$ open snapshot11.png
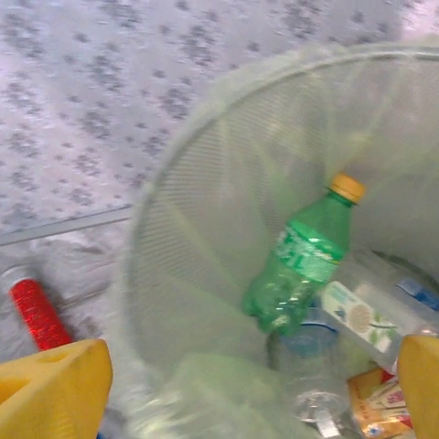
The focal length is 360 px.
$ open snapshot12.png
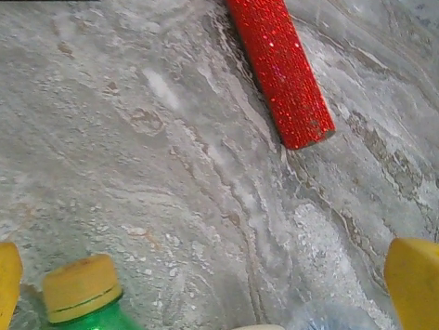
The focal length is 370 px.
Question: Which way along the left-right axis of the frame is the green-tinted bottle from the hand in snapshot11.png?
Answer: right

